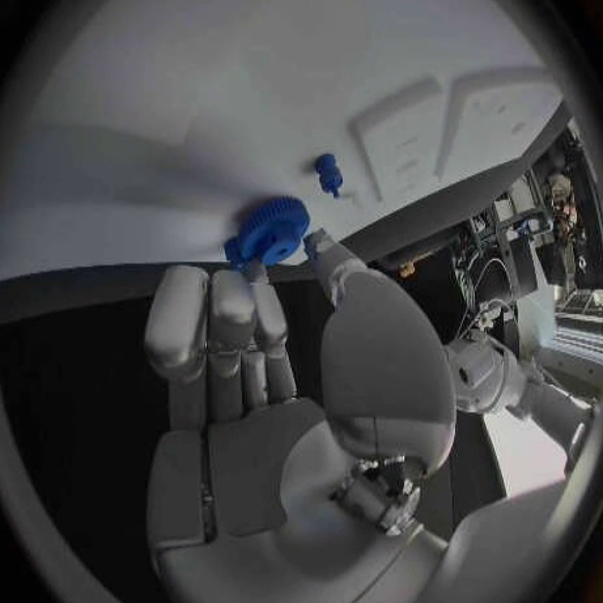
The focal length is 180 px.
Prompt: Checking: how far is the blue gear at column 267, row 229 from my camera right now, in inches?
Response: 4.8 inches

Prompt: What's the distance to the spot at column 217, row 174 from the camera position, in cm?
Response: 7.7 centimetres

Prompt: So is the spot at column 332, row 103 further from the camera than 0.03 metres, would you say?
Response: Yep

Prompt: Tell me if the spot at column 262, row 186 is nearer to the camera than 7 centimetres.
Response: Nope

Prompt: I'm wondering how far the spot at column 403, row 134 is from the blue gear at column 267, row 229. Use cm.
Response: 10.2 centimetres

